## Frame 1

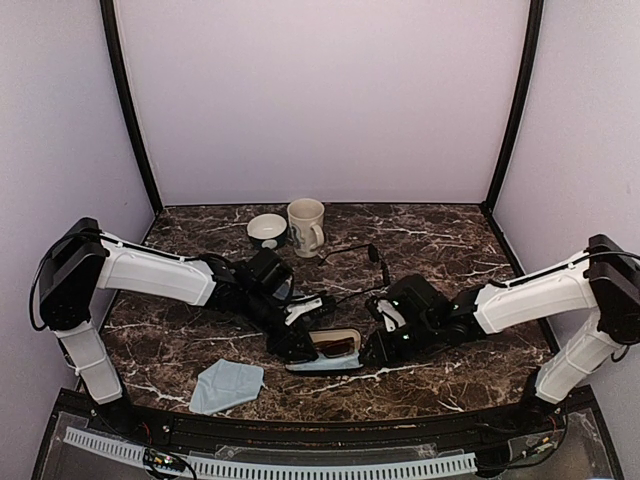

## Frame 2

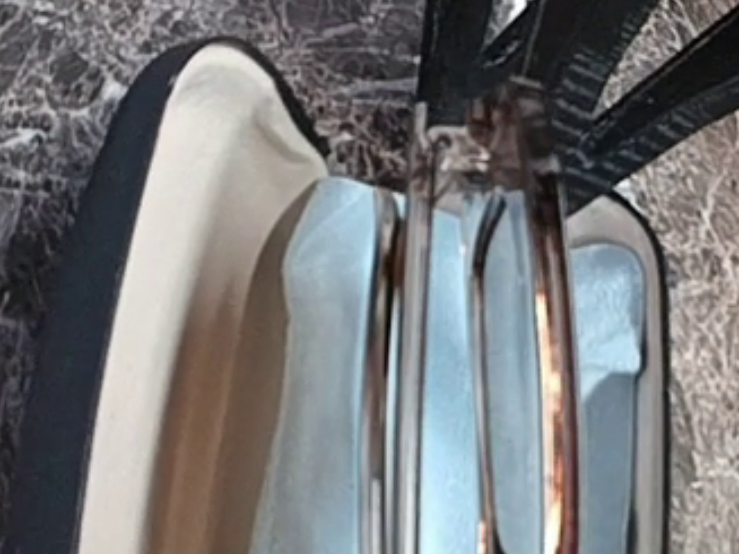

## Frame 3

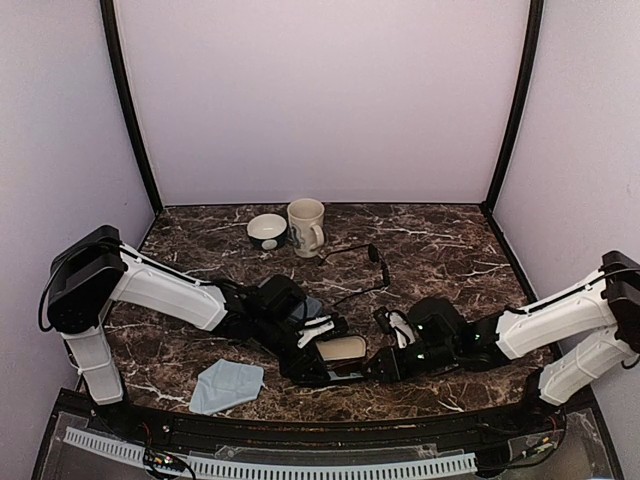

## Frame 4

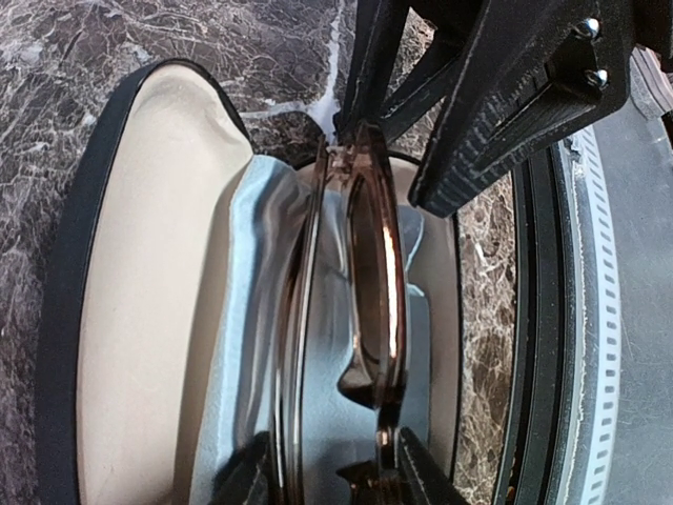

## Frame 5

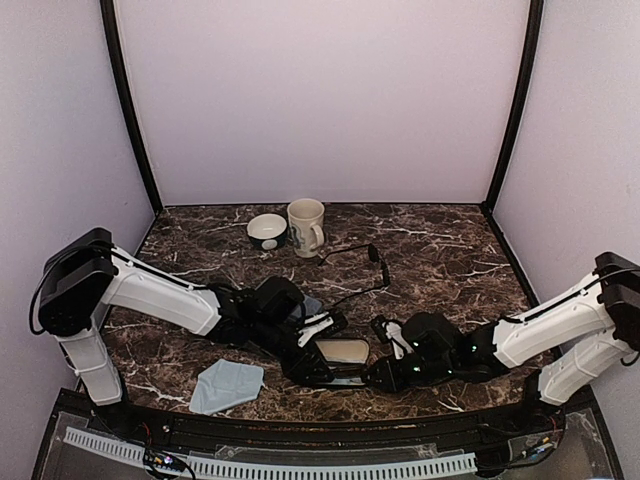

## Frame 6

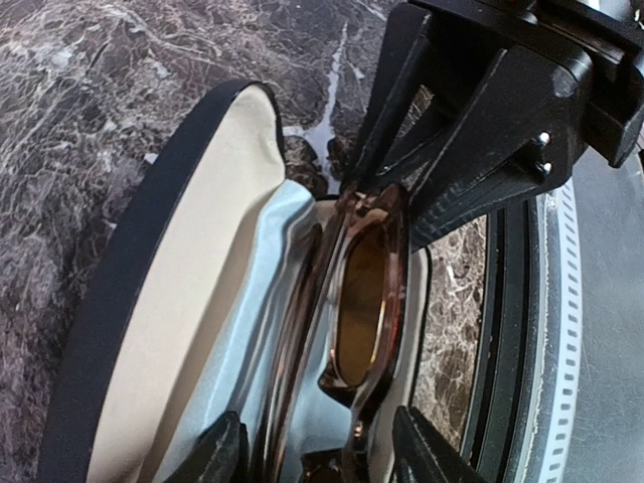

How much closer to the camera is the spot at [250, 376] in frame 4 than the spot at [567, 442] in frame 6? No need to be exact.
86 millimeters
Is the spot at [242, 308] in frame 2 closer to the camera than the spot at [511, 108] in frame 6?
No
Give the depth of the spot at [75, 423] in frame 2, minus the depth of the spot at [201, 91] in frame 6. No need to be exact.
-28 millimeters
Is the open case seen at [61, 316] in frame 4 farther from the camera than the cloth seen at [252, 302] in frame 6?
No
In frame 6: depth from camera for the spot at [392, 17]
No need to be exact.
105 millimeters
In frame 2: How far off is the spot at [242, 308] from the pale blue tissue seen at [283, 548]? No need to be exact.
43 millimeters
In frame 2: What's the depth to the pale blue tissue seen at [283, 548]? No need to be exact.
117 millimeters
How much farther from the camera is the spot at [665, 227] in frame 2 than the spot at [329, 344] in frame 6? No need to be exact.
94 millimeters
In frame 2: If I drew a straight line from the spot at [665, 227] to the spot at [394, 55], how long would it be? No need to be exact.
79 millimeters
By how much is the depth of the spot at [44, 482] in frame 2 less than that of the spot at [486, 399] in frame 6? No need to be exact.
49 millimeters
